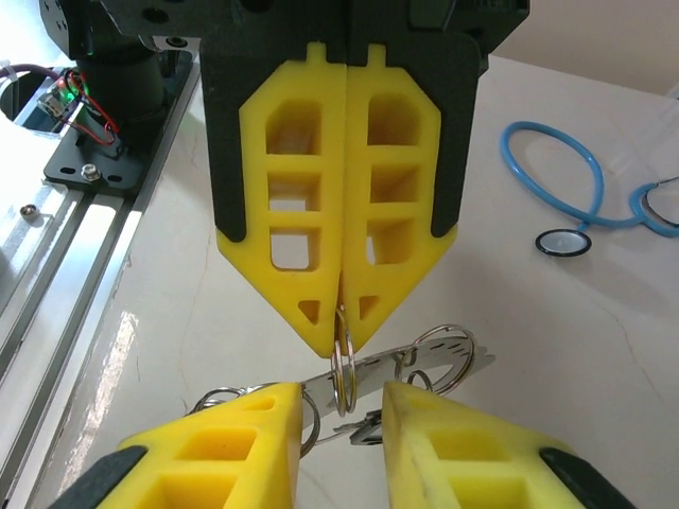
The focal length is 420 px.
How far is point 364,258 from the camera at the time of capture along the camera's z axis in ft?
0.287

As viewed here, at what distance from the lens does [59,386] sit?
0.804 ft

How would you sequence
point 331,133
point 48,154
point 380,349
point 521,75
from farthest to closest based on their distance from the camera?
1. point 521,75
2. point 48,154
3. point 380,349
4. point 331,133

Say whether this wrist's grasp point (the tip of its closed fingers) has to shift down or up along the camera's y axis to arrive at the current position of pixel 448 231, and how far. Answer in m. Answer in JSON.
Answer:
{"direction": "up", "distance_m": 0.039}

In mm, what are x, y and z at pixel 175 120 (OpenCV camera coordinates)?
(-150, -125, 385)

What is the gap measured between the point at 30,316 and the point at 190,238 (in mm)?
113

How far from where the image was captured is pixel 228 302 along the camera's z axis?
296mm

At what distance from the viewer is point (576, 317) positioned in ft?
1.155

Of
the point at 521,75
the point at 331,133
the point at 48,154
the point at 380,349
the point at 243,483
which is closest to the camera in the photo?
the point at 243,483

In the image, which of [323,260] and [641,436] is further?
[641,436]

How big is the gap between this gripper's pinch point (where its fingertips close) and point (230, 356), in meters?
0.198

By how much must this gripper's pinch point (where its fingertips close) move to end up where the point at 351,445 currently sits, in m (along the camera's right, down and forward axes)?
(0.008, 0.086, 0.166)

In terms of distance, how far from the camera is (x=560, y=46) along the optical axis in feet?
2.023

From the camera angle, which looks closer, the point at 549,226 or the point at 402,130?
the point at 402,130

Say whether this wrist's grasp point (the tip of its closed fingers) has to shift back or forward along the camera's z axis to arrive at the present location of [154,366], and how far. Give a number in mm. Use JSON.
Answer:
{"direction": "forward", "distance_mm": 168}

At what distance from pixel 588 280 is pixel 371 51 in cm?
38.1

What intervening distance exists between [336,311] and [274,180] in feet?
0.102

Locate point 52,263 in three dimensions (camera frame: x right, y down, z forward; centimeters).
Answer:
(-19.7, 0.6, 28.5)

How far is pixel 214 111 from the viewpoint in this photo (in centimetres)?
7.5

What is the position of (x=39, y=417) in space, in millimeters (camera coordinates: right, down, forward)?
(-169, 93, 235)

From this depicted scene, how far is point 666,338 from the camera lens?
359 mm

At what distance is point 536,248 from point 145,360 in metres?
0.339

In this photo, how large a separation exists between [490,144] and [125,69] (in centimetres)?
36.3

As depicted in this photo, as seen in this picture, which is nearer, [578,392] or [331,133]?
[331,133]

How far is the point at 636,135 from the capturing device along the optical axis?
540mm

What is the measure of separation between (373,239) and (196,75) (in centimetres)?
40.4

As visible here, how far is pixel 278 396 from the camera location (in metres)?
0.082
